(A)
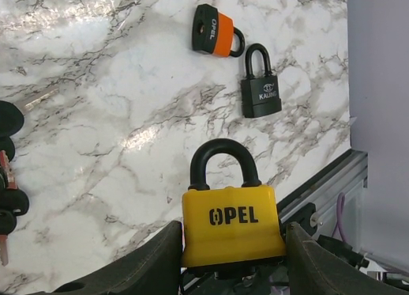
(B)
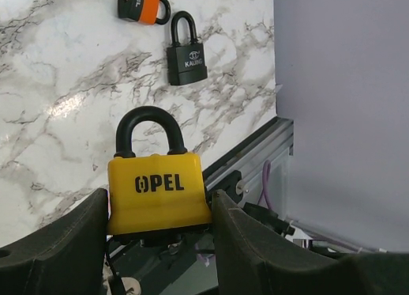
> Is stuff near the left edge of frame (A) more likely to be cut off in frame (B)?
Yes.
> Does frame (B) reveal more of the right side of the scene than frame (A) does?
Yes.
